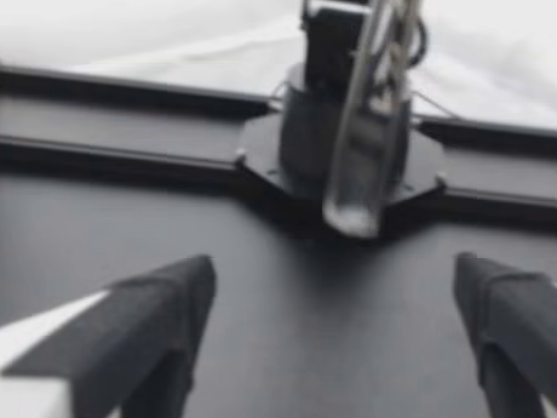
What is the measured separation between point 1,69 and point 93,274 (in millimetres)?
389

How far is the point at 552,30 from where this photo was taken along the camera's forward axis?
39.53 inches

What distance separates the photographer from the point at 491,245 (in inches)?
25.47

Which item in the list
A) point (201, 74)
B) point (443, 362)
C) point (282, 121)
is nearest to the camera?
point (443, 362)

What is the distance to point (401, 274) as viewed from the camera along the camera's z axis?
0.606 metres

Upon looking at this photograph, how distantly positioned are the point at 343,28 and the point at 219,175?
182mm

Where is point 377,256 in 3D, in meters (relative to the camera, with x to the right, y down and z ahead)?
(0.080, 0.038, 0.625)

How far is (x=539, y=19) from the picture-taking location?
1006 millimetres

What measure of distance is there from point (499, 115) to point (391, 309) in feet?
1.335

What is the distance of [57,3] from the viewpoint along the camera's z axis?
101.6 cm

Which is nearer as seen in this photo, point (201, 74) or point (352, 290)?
point (352, 290)

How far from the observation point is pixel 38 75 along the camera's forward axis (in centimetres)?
87.0

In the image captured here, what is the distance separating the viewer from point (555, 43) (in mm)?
1004

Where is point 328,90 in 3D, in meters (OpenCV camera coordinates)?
(0.043, -0.101, 0.658)

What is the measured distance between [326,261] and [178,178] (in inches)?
6.93

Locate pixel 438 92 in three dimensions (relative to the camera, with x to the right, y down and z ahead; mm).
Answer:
(194, -141, 929)

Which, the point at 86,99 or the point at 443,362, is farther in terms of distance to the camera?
the point at 86,99

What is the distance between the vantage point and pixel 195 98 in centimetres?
85.4

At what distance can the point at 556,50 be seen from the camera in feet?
3.289

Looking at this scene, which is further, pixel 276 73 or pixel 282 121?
pixel 276 73

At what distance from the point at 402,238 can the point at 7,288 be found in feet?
1.017

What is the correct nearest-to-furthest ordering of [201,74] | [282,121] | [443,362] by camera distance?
1. [443,362]
2. [282,121]
3. [201,74]

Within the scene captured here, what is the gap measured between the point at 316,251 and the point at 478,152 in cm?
27.1
